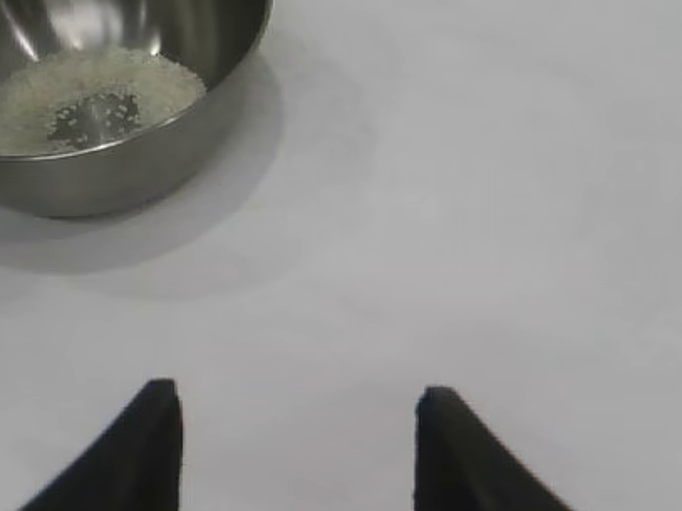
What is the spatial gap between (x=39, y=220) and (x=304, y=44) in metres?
0.145

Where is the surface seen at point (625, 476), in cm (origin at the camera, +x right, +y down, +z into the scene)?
(8.7, 6.7, 27.2)

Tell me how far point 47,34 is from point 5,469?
0.198 m

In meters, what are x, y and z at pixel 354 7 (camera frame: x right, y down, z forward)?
(0.006, -0.119, 0.409)

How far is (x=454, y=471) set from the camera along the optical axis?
0.101 m

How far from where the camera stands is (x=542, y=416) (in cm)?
28.3

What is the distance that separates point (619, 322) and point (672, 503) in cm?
6.4

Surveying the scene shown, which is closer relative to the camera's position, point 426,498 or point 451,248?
point 426,498

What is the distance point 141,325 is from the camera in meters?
0.299

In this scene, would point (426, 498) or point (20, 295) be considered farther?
point (20, 295)

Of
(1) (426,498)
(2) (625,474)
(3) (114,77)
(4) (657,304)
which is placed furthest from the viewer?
(3) (114,77)

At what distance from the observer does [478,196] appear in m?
0.338

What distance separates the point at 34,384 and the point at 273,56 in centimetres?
18.3

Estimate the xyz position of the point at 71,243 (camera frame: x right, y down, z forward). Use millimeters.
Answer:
(-101, -4, 320)

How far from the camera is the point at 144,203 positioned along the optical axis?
332 millimetres

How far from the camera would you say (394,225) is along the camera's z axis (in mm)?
328

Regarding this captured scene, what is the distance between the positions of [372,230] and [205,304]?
7.0 cm

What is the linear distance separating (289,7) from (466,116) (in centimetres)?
10.8

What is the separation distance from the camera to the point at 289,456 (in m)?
0.272

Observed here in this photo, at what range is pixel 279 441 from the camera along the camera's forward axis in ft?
0.901

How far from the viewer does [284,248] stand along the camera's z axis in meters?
0.321

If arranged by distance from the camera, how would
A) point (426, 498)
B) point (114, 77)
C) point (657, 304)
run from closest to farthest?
point (426, 498) < point (657, 304) < point (114, 77)

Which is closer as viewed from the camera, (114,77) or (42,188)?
(42,188)
